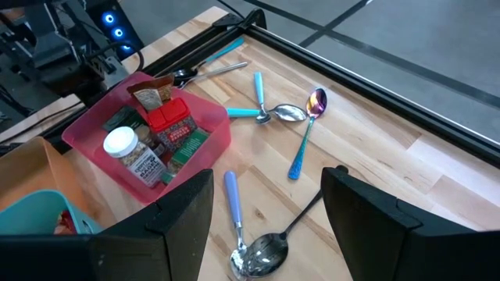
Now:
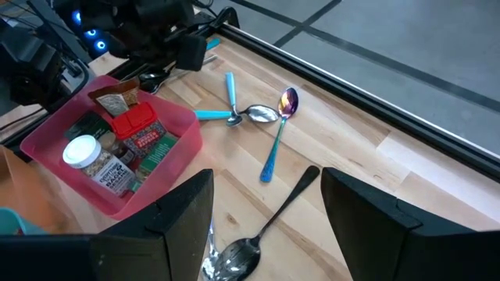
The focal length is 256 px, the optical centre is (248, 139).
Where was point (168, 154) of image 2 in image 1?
[199, 148]
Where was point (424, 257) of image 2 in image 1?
on the gripper
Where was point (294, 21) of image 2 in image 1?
[317, 25]
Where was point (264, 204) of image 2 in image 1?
[292, 200]
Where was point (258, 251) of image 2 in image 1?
[286, 246]
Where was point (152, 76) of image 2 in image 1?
[182, 74]
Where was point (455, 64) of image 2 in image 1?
[486, 70]
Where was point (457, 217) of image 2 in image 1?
[494, 223]
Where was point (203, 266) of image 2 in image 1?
[232, 257]
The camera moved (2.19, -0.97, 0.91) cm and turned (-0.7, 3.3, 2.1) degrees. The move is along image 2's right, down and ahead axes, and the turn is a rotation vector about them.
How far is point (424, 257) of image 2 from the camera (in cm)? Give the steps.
Same point in image 1: it moves with the camera, so can't triangulate
Depth by eye ≈ 5.7 cm
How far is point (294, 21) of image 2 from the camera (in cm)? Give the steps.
Same point in image 1: (317, 25)
Lens distortion: small
Without the rotation = (317, 25) rotated by (0.7, -3.3, -2.1) degrees = (298, 21)
Shift in x = 298 - 294 = 4 px, too small to triangulate
Depth by eye ≈ 205.6 cm
